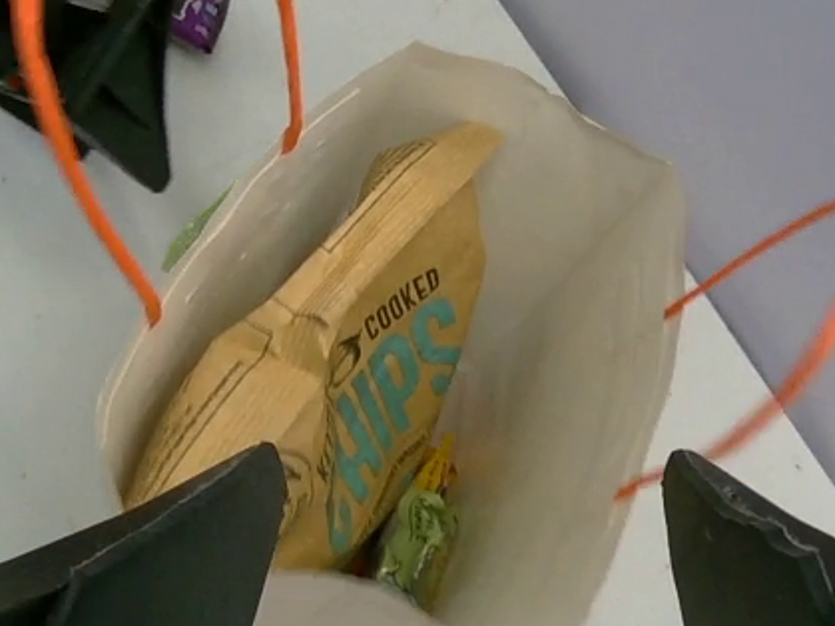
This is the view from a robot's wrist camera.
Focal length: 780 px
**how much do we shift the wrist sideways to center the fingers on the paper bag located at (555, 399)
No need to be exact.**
I'd say 3 cm right.

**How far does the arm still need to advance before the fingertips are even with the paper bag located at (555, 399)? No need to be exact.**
The paper bag located at (555, 399) is 14 cm ahead.

